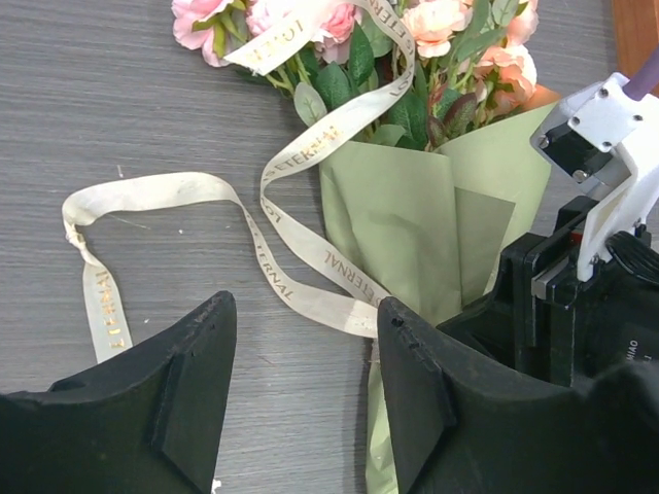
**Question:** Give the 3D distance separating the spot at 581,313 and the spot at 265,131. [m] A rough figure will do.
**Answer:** about 0.28 m

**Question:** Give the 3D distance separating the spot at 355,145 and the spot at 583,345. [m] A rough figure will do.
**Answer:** about 0.20 m

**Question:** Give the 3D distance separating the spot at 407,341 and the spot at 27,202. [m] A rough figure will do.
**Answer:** about 0.33 m

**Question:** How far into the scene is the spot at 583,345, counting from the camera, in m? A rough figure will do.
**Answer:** about 0.20 m

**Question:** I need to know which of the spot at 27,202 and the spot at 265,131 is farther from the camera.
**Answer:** the spot at 265,131

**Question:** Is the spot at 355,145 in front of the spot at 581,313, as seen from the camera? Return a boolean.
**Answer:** false

